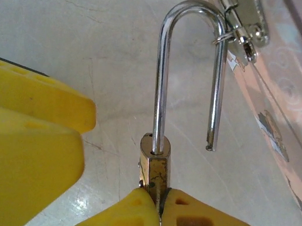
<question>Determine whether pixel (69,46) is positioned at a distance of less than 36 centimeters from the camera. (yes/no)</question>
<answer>Yes</answer>
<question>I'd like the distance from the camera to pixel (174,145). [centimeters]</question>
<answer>13.9 centimeters</answer>
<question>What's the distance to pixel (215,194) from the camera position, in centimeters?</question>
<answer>13.4 centimeters</answer>
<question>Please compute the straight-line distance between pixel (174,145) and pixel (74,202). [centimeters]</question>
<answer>7.9 centimeters</answer>
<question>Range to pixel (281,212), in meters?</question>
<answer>0.126 meters</answer>
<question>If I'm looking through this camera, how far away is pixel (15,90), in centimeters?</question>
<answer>10.3 centimeters</answer>
